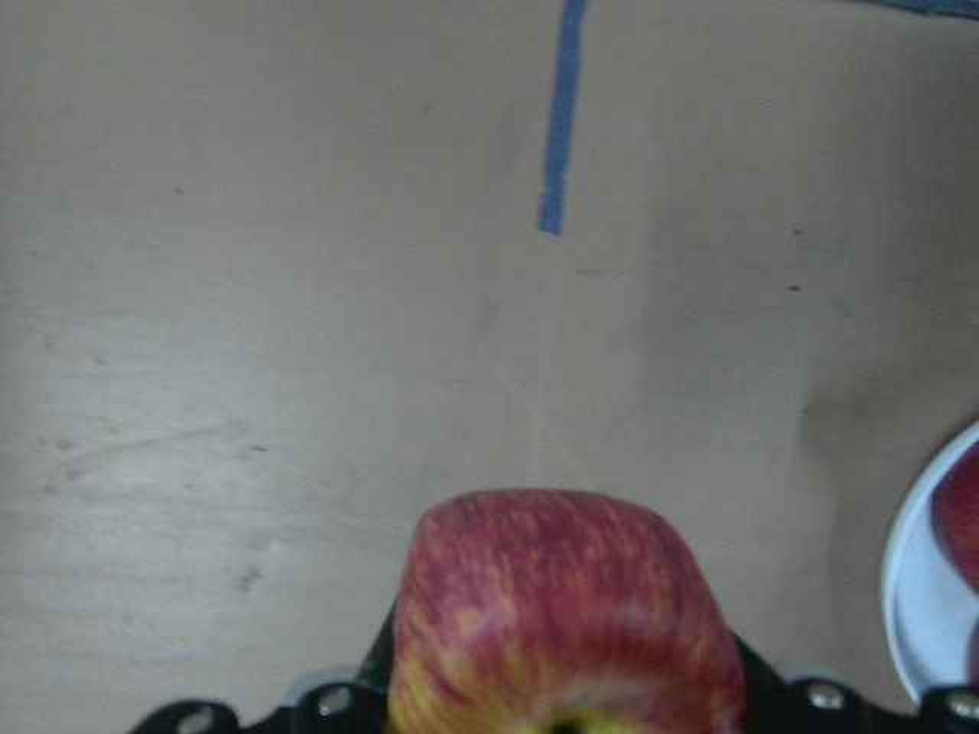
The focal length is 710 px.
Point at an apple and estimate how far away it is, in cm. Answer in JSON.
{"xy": [556, 610], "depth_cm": 10.8}
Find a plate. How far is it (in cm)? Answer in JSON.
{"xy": [929, 604], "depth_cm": 32.7}
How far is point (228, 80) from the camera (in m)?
0.281
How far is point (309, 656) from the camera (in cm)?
32.2
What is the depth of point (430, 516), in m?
0.139
